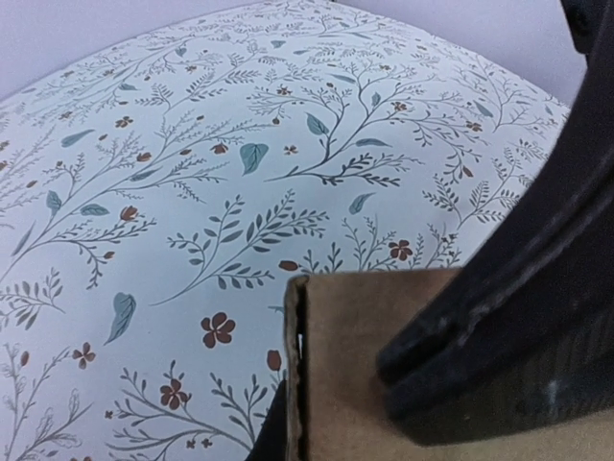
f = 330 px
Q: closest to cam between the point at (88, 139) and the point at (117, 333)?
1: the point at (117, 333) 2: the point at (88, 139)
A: 1
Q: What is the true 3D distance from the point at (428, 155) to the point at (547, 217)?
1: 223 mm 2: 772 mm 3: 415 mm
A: 1
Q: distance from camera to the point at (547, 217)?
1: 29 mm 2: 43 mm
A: 1
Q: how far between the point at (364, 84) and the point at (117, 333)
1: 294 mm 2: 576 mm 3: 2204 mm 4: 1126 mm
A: 1
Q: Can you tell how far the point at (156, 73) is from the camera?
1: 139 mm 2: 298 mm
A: 2
